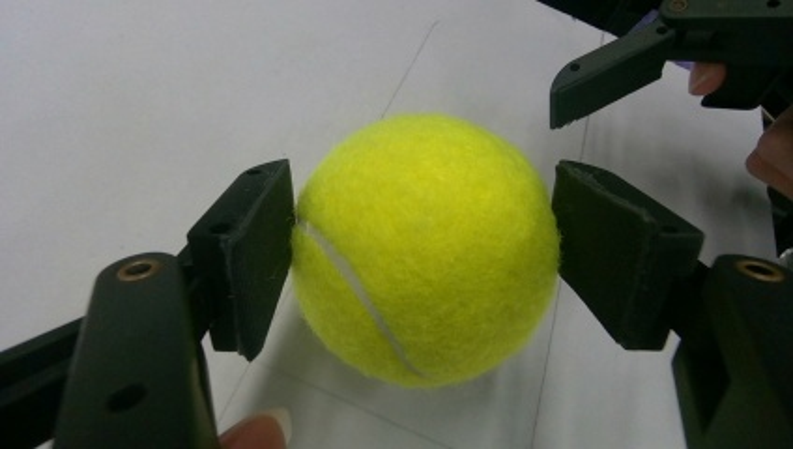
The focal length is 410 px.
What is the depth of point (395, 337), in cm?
7.2
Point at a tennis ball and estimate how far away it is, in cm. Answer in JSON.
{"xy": [425, 236], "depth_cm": 6.7}
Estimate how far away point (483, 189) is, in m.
0.07
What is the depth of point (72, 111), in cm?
14.3
